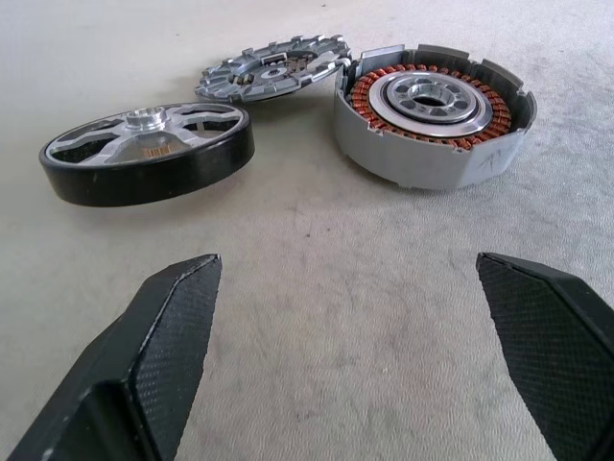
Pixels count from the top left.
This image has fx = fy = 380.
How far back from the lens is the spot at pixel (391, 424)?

The spot at pixel (391, 424) sits about 104 millimeters away.

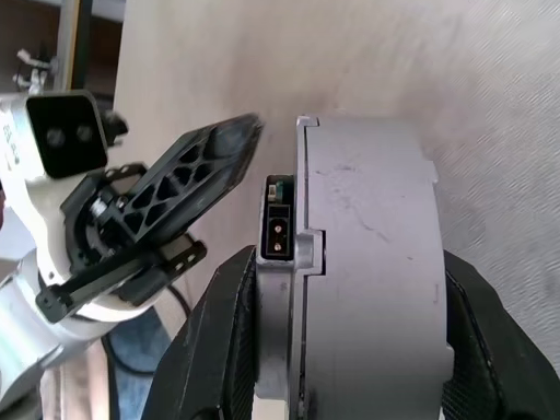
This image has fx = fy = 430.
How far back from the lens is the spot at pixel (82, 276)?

The spot at pixel (82, 276) sits about 162 millimeters away.

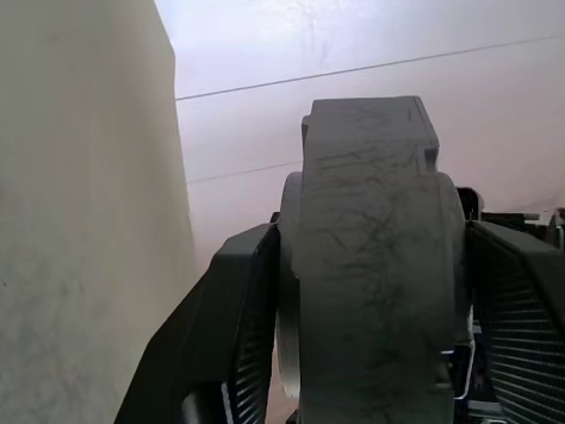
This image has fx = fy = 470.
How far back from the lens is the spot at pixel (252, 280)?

The spot at pixel (252, 280) sits about 79 millimeters away.

